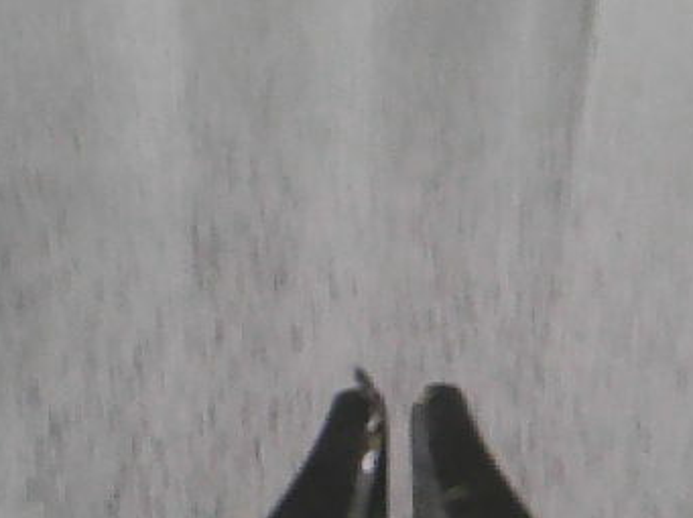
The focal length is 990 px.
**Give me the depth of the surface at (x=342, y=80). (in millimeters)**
418

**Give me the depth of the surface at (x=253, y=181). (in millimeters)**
336

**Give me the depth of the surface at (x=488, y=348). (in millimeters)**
260

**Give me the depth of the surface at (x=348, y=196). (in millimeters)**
329

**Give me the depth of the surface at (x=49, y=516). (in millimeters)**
208

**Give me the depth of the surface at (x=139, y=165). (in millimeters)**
343

